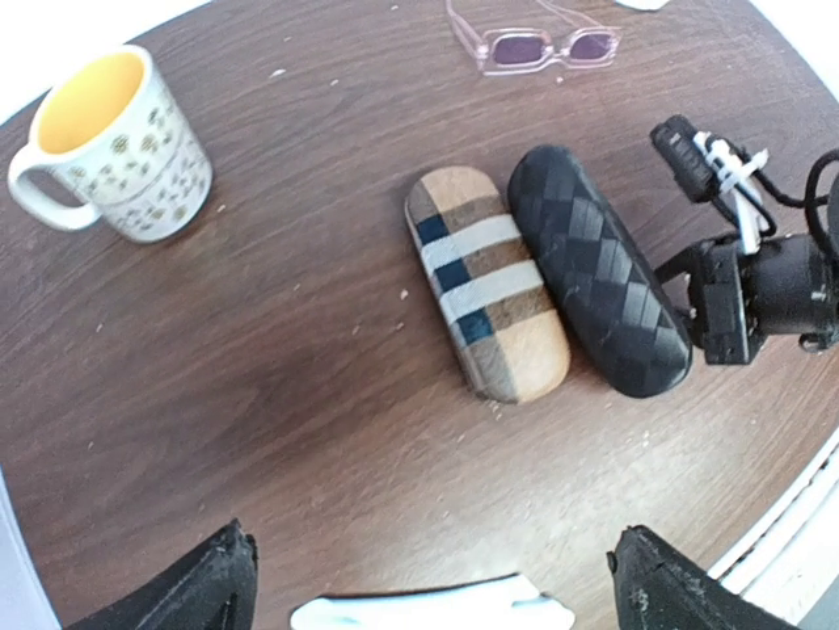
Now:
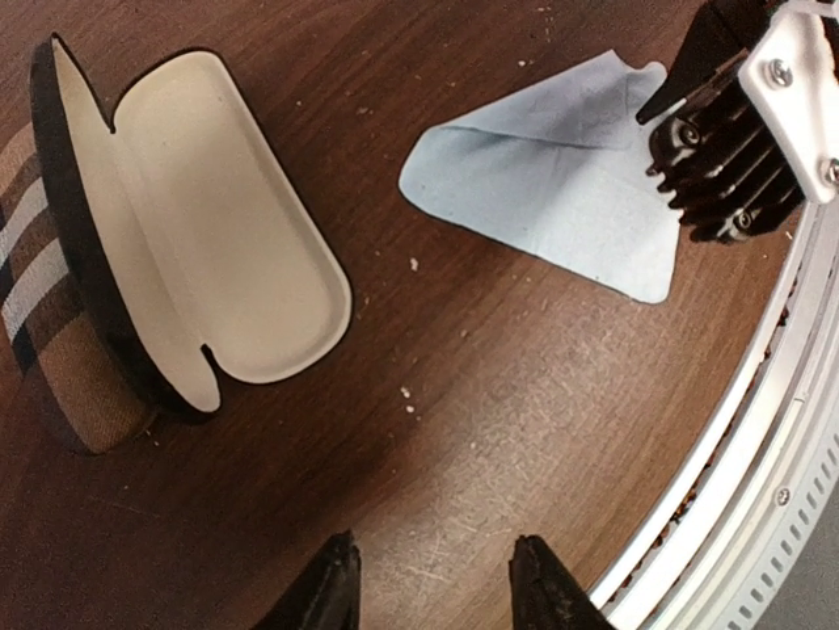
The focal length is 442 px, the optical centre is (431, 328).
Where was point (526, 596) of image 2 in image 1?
on the gripper
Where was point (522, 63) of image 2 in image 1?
hidden
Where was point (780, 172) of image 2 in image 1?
moved
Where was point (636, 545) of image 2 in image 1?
[719, 564]
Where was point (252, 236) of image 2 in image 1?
hidden
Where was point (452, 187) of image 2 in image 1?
hidden
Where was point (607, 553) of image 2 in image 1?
[705, 561]
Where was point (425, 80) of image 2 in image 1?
hidden
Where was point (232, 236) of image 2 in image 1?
hidden
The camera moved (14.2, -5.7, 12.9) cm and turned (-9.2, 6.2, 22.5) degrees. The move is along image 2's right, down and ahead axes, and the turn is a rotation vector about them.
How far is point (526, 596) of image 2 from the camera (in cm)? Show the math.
Same point in image 1: it moves with the camera, so can't triangulate
Depth by eye ≈ 7.5 cm
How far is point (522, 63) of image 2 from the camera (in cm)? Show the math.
Same point in image 1: hidden, so can't triangulate
Depth by eye ≈ 19.4 cm
